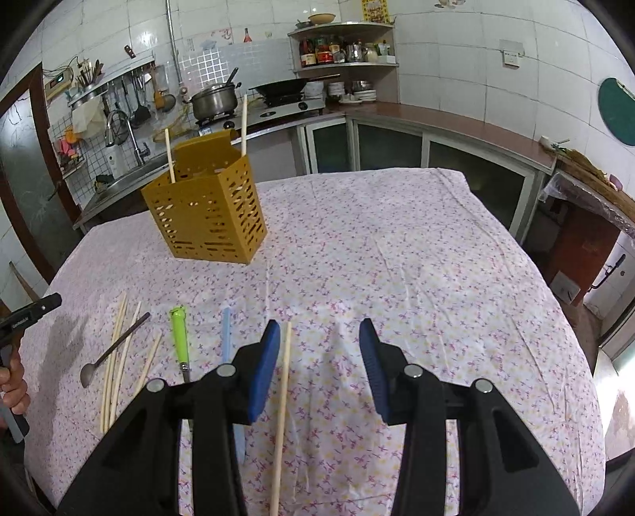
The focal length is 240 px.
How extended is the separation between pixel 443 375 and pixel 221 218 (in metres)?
0.295

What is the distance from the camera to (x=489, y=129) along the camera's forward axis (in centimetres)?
85.6

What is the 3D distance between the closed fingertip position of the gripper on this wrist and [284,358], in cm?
10.7

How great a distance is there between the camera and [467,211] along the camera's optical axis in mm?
353

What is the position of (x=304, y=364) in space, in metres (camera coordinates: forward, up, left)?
(0.210, -0.095, 0.013)

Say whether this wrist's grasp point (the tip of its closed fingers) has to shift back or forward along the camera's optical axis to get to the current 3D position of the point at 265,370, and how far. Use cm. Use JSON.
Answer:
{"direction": "back", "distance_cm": 4.3}

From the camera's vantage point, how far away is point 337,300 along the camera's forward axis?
25.9 cm

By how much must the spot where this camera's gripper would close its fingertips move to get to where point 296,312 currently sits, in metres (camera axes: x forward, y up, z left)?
(0.125, -0.018, 0.024)

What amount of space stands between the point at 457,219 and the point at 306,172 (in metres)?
1.089

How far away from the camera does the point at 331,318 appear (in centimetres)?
24.3

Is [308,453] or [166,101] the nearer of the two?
[308,453]

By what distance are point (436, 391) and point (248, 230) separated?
29.7cm

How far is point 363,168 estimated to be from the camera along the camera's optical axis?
4.619 feet

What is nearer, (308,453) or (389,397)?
(389,397)

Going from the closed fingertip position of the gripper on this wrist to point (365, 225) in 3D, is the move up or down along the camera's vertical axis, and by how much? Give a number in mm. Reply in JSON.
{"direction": "up", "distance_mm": 89}

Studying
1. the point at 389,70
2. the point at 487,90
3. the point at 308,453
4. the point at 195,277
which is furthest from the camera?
the point at 389,70

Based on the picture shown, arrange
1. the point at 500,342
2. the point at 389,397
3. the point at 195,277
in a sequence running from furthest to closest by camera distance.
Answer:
the point at 195,277 > the point at 500,342 > the point at 389,397

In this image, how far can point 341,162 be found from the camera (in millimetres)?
1410

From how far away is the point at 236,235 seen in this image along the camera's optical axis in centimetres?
29.4

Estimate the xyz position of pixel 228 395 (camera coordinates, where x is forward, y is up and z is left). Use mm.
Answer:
(67, -44, 29)

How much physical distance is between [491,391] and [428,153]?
1114 mm

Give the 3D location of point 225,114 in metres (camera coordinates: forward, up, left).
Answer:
(1.052, 0.768, 0.488)

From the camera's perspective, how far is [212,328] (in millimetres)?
249

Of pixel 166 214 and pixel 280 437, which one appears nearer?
pixel 280 437

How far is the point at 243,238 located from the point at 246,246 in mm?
13

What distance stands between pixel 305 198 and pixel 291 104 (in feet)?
3.213

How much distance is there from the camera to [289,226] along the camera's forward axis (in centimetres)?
37.6
